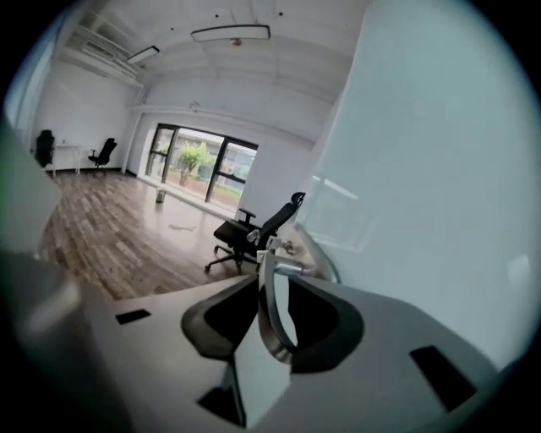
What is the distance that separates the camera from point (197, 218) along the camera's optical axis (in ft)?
7.368

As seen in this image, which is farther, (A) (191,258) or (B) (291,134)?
(B) (291,134)

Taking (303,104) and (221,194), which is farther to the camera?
(221,194)

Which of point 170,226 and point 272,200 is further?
point 272,200

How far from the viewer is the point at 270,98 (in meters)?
1.963

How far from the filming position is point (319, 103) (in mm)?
1873

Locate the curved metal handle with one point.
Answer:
(269, 313)

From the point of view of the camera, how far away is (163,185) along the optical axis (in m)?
2.829

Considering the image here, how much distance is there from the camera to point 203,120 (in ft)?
7.808

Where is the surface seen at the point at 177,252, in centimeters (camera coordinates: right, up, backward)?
(-112.0, -44.9, -127.5)

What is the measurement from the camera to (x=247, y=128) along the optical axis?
2.290 metres

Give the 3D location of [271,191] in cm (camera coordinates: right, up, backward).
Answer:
(-0.6, 44.7, -246.5)

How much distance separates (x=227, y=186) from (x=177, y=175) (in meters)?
1.608

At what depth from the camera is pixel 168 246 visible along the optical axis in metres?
1.285

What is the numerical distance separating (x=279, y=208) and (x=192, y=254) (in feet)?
5.585

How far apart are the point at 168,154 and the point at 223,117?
6.630 ft

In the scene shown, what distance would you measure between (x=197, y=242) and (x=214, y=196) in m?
1.600

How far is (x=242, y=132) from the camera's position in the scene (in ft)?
7.683
